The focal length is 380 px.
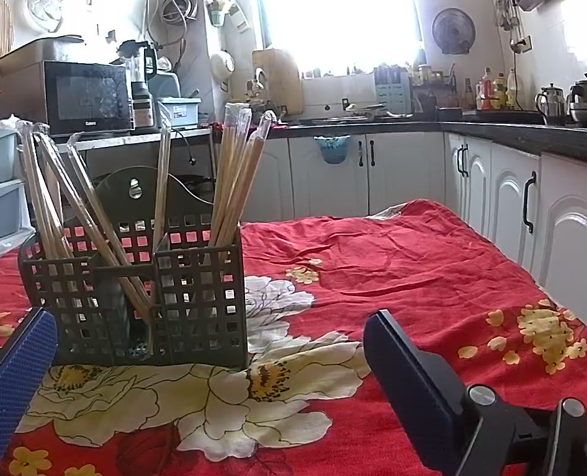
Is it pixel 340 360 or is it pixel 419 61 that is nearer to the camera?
pixel 340 360

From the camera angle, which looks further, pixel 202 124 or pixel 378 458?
pixel 202 124

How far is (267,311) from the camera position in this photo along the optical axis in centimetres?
37.4

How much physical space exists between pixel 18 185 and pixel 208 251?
957 mm

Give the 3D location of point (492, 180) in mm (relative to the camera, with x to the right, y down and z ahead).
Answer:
(599, -154, 1008)

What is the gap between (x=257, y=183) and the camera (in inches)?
81.51

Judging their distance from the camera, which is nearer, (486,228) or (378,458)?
(378,458)

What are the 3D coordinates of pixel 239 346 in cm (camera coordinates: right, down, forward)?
(-4.0, 8.5, 28.6)

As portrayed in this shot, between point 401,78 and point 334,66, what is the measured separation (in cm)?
46.3

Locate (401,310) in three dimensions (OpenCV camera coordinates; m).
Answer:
(0.105, 0.069, 0.351)

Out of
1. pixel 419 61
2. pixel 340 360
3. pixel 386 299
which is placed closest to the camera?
pixel 340 360

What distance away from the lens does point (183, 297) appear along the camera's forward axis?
0.268m

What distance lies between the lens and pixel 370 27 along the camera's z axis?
2248 millimetres

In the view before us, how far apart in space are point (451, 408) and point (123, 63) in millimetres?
1584

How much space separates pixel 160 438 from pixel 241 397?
64mm

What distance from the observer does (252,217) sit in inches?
84.34

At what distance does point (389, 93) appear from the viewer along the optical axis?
2.238 m

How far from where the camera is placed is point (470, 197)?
134.0 cm

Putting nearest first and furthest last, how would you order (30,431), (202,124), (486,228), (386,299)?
1. (30,431)
2. (386,299)
3. (486,228)
4. (202,124)

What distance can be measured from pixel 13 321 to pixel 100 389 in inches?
7.39

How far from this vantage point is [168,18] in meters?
1.997

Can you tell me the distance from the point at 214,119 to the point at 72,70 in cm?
130.4

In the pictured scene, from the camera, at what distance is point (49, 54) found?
0.941 meters
